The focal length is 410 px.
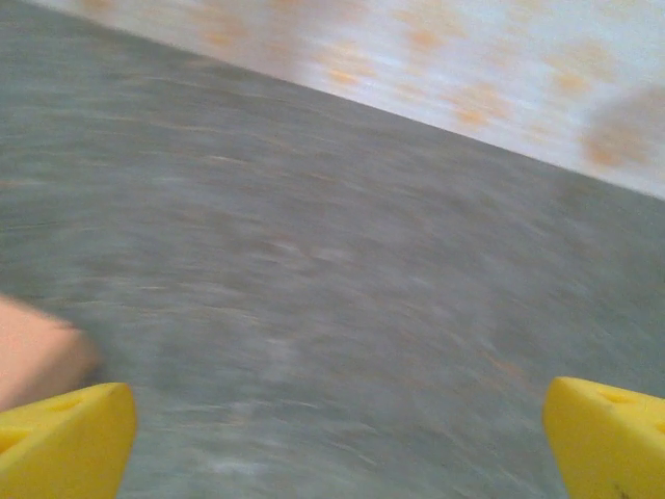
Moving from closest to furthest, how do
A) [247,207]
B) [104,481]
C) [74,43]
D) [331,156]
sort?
[104,481], [247,207], [331,156], [74,43]

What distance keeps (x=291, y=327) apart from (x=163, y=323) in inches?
3.16

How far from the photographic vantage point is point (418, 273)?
31.4cm

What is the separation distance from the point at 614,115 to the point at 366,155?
24.3cm

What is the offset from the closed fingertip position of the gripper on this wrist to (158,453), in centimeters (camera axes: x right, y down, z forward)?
(-9.4, 7.4, 11.7)

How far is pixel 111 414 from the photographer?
0.280 ft

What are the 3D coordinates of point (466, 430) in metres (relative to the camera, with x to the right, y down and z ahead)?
(0.079, 0.112, 0.245)

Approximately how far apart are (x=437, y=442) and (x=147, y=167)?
0.30 metres

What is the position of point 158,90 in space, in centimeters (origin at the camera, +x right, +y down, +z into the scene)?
(-17.7, -15.4, 40.0)

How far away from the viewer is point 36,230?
28.1cm

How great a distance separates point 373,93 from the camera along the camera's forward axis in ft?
1.43

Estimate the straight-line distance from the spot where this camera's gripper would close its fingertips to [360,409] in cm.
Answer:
16.3

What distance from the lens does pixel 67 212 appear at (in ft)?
0.96

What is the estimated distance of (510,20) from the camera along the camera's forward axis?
354 mm

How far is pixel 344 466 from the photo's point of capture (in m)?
0.22

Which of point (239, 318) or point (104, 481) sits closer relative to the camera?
point (104, 481)

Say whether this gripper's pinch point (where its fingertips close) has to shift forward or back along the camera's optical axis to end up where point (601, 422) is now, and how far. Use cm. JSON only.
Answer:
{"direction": "back", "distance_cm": 1.8}

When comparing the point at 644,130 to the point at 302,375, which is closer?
the point at 302,375

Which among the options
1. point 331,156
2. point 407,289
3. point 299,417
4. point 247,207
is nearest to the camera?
point 299,417

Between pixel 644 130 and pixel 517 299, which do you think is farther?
pixel 644 130

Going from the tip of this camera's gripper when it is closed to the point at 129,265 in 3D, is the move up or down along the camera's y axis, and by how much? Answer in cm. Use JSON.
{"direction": "up", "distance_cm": 2.2}

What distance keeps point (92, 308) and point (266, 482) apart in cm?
15.0

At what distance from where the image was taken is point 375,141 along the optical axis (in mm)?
408

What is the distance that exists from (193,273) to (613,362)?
1.012ft

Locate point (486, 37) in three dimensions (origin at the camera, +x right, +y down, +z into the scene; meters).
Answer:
(0.137, -0.191, 0.369)

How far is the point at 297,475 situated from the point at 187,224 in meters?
0.19

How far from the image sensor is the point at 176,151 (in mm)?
352
